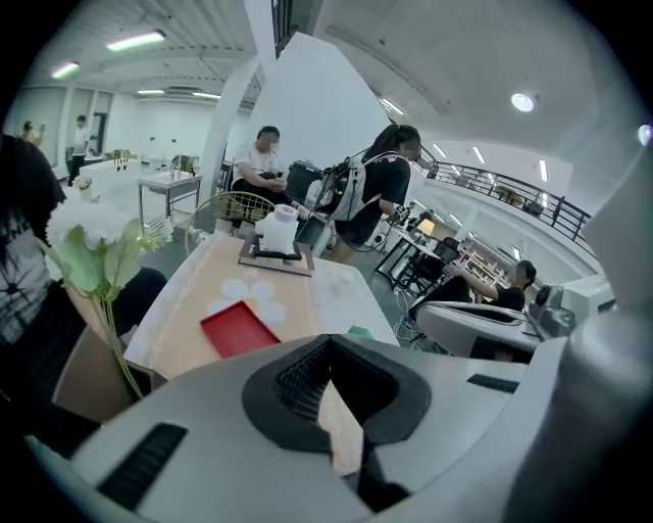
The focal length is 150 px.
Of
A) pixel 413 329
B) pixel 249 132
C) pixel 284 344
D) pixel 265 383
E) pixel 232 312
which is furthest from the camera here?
pixel 249 132

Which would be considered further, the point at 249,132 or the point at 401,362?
the point at 249,132

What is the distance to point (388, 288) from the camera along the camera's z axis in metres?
2.112

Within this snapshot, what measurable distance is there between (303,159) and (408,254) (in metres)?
2.573

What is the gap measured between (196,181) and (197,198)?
1.066 feet

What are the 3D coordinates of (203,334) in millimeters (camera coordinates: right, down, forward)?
(-230, 137, 223)

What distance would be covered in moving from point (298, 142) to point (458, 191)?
4.655 m

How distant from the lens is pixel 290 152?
2.438m

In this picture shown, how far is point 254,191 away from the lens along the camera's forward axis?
1.289m

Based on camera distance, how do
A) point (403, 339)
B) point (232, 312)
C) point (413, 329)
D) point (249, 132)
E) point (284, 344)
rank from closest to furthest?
point (284, 344)
point (232, 312)
point (403, 339)
point (413, 329)
point (249, 132)

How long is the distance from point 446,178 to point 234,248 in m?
5.994

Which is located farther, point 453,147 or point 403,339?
point 453,147

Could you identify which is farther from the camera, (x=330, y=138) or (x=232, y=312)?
(x=330, y=138)

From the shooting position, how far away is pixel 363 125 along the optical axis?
241.0cm

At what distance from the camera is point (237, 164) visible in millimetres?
1233

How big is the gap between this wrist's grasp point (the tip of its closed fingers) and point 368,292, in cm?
48.0

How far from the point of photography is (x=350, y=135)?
2481mm

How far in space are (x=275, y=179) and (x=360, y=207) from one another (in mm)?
840

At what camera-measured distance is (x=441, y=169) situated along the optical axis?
3904mm

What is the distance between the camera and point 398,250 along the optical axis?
261.3cm

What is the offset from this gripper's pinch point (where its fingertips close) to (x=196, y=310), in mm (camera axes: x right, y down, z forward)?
(-276, 48, 140)

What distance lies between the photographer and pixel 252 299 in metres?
0.340

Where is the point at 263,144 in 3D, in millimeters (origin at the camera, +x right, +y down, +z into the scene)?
(-666, -1211, 1312)

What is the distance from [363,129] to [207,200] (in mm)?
3243

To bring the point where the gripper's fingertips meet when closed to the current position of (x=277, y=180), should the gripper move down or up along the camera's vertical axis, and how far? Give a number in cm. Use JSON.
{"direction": "up", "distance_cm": 76.4}

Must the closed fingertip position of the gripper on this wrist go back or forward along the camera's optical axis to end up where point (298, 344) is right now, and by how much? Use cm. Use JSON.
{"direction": "back", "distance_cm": 2.3}

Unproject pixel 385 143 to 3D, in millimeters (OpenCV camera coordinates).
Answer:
(366, -747, 808)
